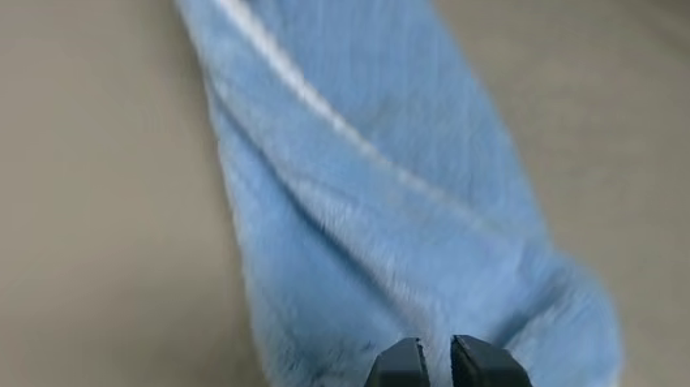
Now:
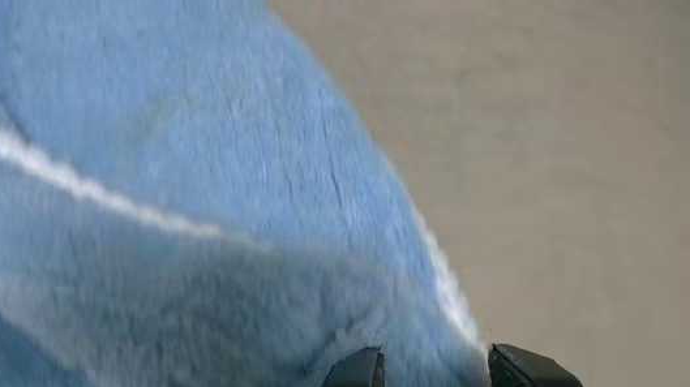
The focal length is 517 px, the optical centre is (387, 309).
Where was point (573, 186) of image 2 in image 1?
[653, 197]
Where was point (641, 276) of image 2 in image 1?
out of view
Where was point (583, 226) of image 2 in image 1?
[657, 224]
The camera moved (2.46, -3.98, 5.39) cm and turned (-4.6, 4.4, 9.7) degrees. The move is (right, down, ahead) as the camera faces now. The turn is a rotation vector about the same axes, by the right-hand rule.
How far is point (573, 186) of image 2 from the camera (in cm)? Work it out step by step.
Match in image 1: (653, 197)
Lens distortion: small
Without the rotation = (653, 197) rotated by (4.6, -4.4, -9.7) degrees = (585, 118)
Parallax in y = 118 - 186 = -68 px
Pixels from centre = 118 - 309 = -191 px
Depth = (focal length * move down - pixels from centre * move ahead) / parallax = (517 * (-3.98) - (-191) * 5.39) / (-68) = (-2057.66 - (-1029.49)) / (-68) = -1028.17 / (-68) = 15.1 cm
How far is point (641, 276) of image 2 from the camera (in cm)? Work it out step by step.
Match in image 1: out of view, so can't triangulate
Depth by eye ~ 13.4 cm
